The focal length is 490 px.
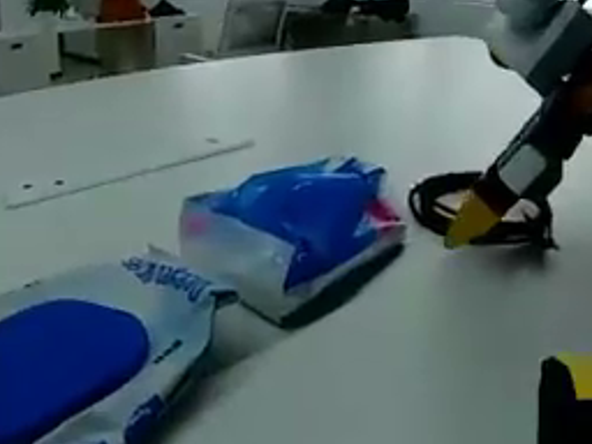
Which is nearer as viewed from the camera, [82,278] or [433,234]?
[82,278]

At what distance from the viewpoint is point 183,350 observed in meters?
0.232

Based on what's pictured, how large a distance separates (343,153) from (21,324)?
40.0 centimetres

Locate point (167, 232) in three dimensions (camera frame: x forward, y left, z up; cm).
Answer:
(38.3, 10.2, -1.0)

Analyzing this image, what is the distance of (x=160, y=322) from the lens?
0.824 ft

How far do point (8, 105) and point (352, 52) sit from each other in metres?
0.945

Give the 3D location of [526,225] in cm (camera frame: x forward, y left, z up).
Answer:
(35.9, -18.2, -0.8)

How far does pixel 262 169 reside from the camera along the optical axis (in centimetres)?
51.0

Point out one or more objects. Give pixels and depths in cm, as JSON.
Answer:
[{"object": "large white round table", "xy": [463, 364], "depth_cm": 24.8}, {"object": "blue wet-wipe pack", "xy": [38, 364], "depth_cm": 21.0}]

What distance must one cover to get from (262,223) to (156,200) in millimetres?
188

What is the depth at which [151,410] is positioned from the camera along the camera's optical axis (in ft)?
0.651

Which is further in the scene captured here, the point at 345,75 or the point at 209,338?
the point at 345,75

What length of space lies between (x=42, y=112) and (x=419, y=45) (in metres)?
1.259

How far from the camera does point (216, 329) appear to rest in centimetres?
27.8

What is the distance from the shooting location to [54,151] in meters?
0.560

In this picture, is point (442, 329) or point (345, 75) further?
point (345, 75)

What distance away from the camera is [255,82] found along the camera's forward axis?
3.109ft

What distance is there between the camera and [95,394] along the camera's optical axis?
202mm
